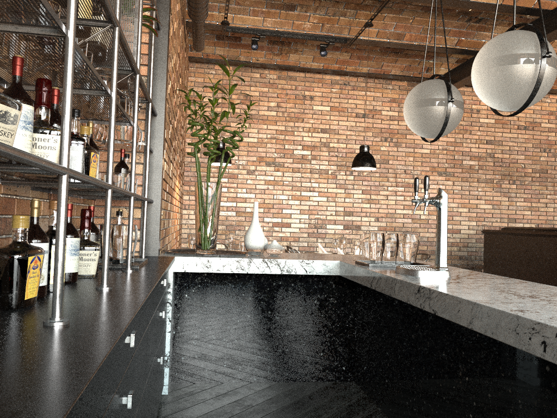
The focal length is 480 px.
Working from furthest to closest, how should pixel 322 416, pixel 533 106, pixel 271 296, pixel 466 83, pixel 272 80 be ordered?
pixel 533 106 > pixel 272 80 > pixel 466 83 > pixel 271 296 > pixel 322 416

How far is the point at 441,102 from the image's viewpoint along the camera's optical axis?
2.65m

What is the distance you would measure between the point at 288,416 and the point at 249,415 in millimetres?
226

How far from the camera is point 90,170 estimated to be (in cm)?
192

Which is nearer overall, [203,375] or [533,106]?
[203,375]

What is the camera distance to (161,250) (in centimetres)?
356

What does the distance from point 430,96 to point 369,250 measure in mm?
1008

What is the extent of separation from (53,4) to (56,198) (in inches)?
50.1

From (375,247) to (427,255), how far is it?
8.74 ft

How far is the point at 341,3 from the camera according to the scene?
555cm

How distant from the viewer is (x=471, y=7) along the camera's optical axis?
16.7 feet

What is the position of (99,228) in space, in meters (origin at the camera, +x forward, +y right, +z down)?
(2.36, -0.87, 0.09)

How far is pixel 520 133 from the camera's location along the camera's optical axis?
26.9 ft

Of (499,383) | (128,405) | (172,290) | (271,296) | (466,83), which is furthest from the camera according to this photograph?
(466,83)

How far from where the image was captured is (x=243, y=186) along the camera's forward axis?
744 cm

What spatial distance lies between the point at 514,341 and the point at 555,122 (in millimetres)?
8172

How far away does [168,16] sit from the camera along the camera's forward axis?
320 centimetres

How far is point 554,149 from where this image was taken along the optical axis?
8.30m

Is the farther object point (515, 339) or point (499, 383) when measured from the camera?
point (499, 383)

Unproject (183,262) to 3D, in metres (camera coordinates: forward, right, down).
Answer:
(3.18, -0.63, 0.35)

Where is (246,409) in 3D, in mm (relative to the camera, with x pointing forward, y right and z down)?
(2955, -195, 1225)

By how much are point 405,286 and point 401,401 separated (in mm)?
868

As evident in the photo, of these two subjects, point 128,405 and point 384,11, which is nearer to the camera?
point 128,405
